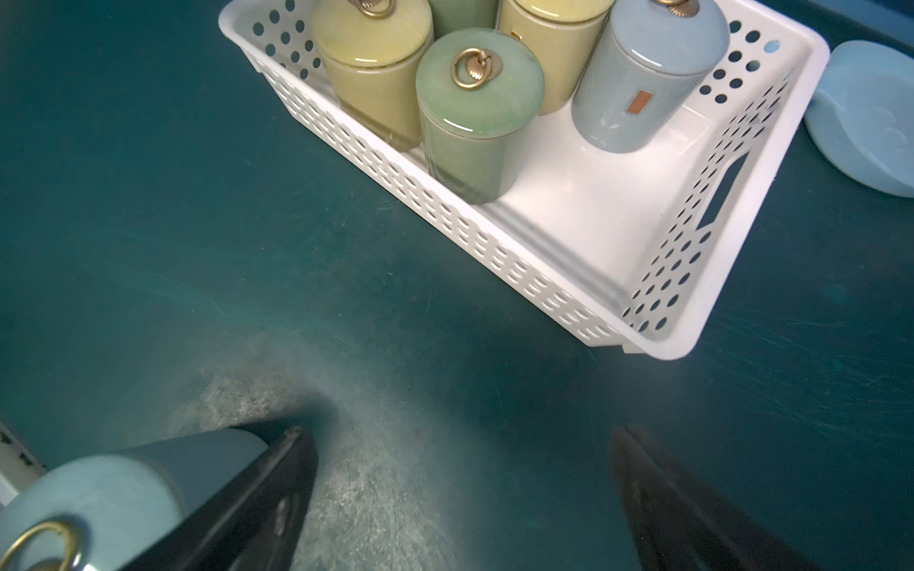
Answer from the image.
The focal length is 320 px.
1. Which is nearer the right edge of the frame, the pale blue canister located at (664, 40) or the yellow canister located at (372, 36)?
the pale blue canister
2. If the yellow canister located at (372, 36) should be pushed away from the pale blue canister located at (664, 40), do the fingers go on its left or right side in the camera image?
right
